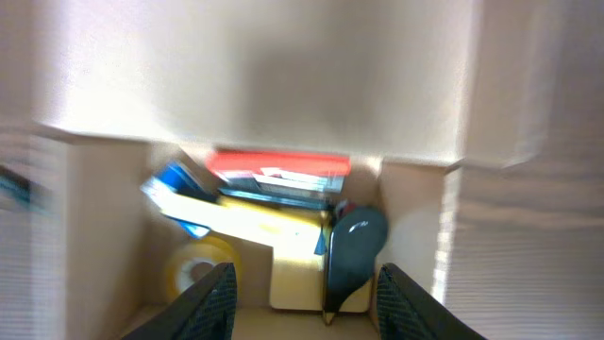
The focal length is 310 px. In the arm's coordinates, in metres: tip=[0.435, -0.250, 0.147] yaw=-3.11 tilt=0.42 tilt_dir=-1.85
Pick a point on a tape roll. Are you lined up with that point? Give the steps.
Tape roll: at (209, 251)
Spot straight below the gripper: (279, 207)
Gap right in the picture ≈ -0.051 m
Gap up in the picture ≈ -0.033 m
Picture right, in the arm's axes = (cos(yaw), sin(yaw)) = (cos(-3.11), sin(-3.11)) = (-1.000, -0.032)
Picture up, in the arm's axes = (-sin(yaw), cos(yaw)) = (0.032, -1.000)
Move = gap right * picture right + gap up * picture up = -0.051 * (-1.000, -0.032) + (-0.033) * (0.032, -1.000) = (0.050, 0.035) m
Target = tip + move = (0.435, -0.250) + (0.050, 0.035) = (0.485, -0.215) m
Distance to move = sqrt(0.050^2 + 0.035^2) = 0.061 m
Lined up (within 0.02 m)? 0.061 >= 0.02, so no
